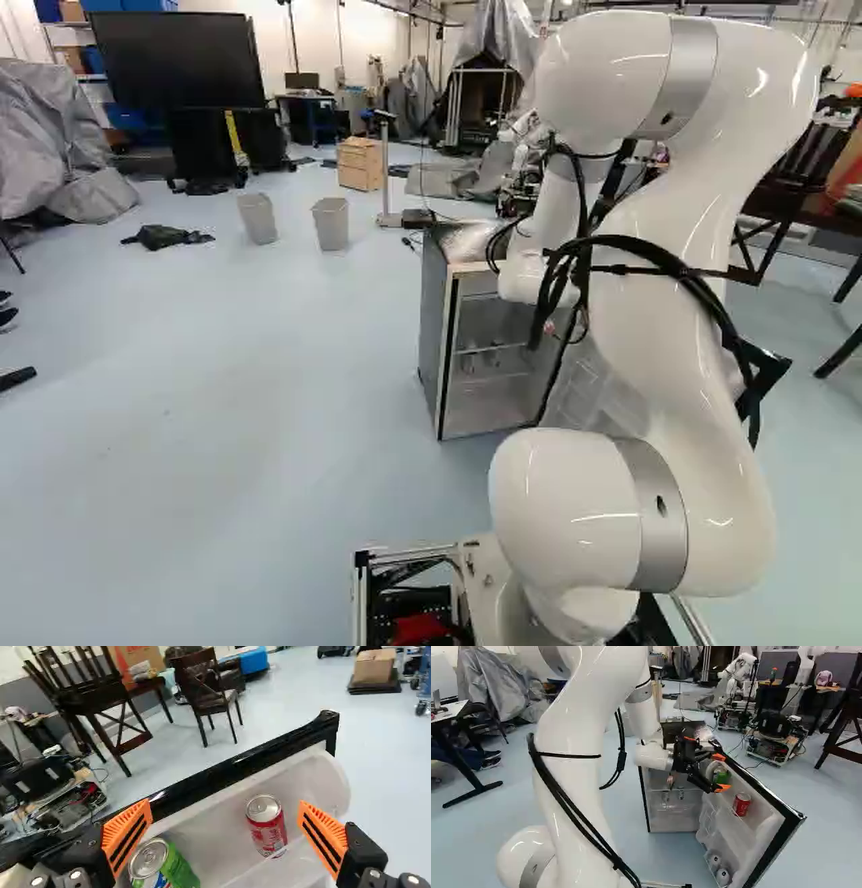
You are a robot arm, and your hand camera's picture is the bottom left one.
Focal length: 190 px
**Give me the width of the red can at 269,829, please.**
0.051 metres

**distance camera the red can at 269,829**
0.269 metres

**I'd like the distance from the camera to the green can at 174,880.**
0.238 metres

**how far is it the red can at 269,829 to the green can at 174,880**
0.142 metres

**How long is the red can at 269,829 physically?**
0.096 metres

